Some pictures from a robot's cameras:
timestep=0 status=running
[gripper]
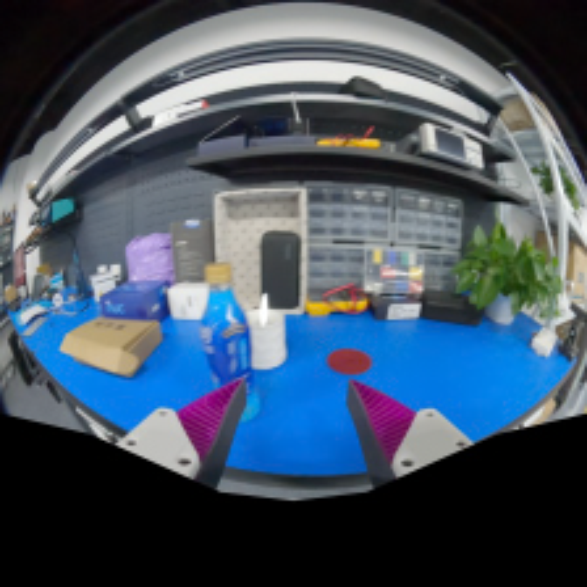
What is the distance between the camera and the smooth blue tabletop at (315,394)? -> Approximately 14.0 inches
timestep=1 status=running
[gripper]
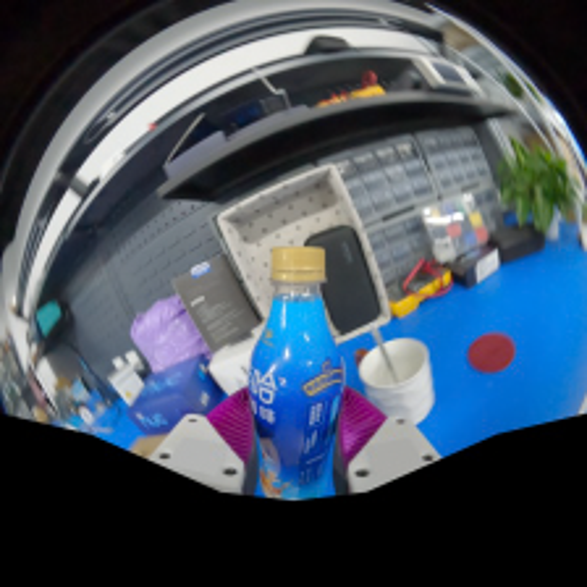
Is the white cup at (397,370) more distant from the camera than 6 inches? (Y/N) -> Y
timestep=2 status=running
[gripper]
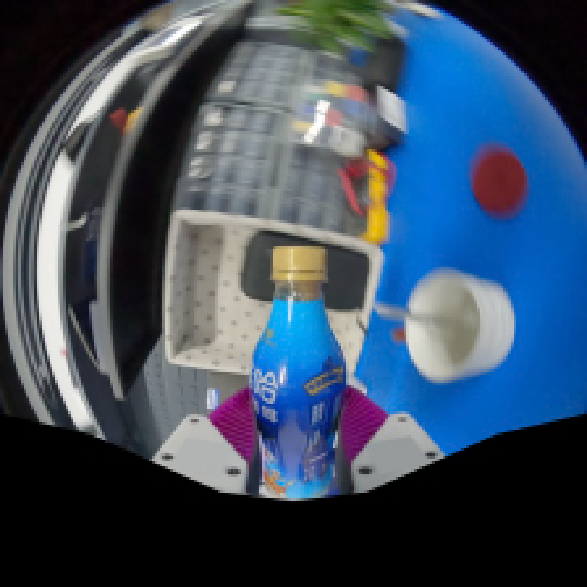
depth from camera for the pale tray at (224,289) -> Approximately 16.2 inches
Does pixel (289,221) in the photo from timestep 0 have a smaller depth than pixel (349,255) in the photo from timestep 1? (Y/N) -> N
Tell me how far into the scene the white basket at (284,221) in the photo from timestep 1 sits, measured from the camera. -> Approximately 19.2 inches
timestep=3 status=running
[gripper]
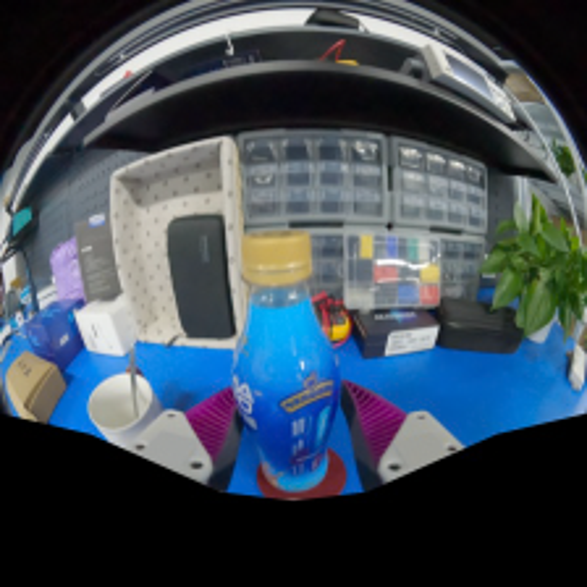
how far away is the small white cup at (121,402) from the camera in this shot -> Approximately 6.7 inches
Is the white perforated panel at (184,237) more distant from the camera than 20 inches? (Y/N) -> N
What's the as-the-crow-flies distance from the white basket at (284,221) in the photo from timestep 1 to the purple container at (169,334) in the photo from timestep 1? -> Approximately 15.3 inches
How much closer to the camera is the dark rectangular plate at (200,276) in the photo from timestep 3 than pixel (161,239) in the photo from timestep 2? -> 5.8 inches
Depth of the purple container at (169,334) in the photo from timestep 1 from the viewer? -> Approximately 19.7 inches
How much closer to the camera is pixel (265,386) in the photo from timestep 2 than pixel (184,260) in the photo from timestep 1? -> 24.1 inches
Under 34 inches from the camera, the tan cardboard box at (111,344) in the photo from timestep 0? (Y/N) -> Y
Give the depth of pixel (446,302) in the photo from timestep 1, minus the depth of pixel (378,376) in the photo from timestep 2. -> 2.5 inches
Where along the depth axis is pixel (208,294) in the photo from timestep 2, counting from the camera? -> Approximately 15.9 inches
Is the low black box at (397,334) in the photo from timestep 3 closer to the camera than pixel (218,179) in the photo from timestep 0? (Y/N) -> Y
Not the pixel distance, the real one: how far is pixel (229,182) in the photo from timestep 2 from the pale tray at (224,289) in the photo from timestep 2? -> Approximately 8.1 inches
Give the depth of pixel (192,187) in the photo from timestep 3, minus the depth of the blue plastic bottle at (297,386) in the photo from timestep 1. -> 10.6 inches
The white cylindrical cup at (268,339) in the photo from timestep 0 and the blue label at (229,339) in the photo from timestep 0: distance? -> Approximately 5.9 inches
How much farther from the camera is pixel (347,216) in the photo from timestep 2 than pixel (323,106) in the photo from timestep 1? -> 5.1 inches
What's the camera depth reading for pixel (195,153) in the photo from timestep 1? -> Approximately 15.0 inches
